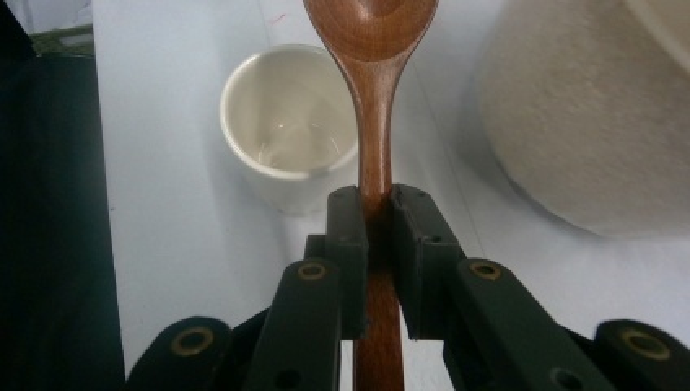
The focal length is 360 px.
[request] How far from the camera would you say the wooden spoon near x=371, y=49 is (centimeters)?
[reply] The camera is 9.4 centimeters from the wooden spoon near x=371, y=49.
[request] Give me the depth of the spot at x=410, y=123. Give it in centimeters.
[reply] I'd say 22.8 centimeters.
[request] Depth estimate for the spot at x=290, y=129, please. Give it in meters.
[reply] Depth: 0.209 meters.
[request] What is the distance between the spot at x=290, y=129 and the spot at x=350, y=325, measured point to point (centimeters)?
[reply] About 15.4 centimeters.
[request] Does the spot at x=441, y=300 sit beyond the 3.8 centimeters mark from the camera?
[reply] yes
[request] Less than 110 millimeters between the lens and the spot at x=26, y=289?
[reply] no
